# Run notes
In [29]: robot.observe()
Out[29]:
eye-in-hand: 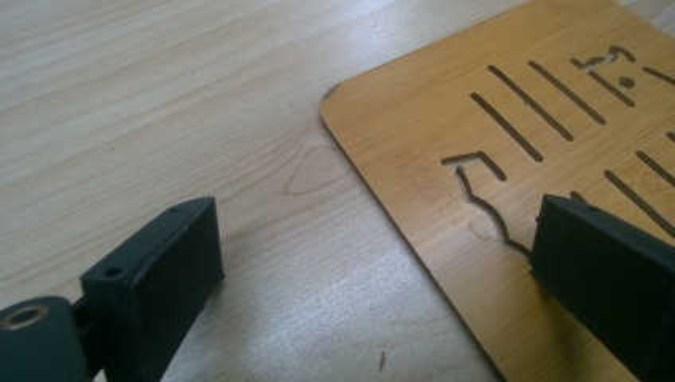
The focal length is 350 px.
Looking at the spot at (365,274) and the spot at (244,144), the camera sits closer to the spot at (365,274).
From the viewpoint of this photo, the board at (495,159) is 0.11 m away.
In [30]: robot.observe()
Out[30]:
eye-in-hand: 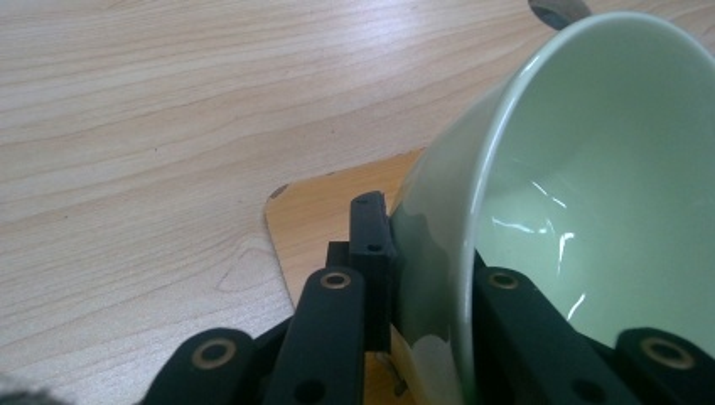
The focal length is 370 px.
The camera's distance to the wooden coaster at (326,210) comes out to 0.16 m.
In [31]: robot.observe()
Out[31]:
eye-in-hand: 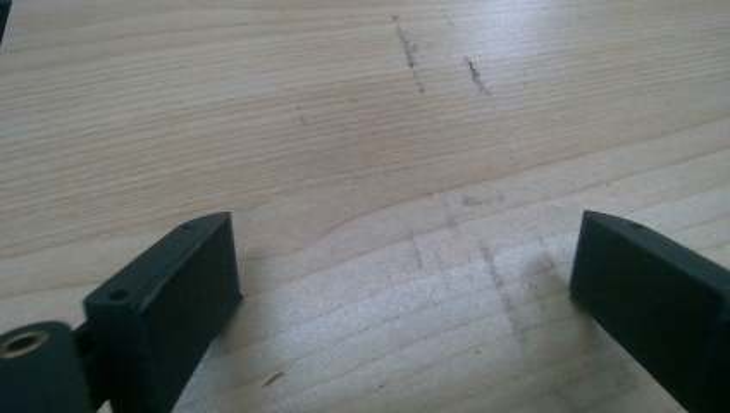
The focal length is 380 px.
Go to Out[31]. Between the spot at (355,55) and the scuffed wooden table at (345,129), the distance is 0.03 m.
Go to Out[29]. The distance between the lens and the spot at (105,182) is 0.12 m.
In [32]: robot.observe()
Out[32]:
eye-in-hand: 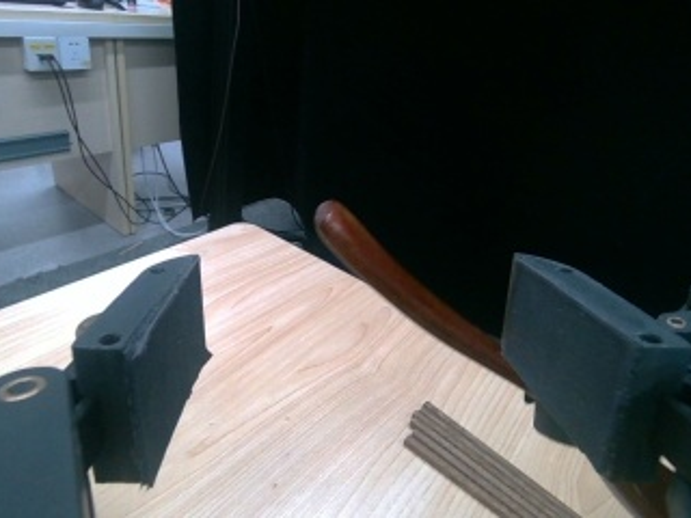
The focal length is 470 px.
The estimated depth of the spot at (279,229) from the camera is 1.74 m.
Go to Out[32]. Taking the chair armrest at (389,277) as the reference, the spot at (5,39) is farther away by 1.00 m.
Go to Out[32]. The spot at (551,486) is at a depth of 0.35 m.
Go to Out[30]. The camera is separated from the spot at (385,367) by 0.13 m.
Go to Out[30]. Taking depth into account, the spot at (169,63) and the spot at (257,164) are 0.07 m apart.
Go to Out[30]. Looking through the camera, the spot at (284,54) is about 0.19 m away.
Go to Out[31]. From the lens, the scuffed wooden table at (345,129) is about 0.12 m away.
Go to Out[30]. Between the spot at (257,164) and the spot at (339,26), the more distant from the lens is the spot at (339,26).
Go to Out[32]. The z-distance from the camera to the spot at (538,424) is 0.14 m.
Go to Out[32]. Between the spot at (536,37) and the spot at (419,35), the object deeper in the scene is the spot at (419,35).
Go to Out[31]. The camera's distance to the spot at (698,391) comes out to 0.06 m.
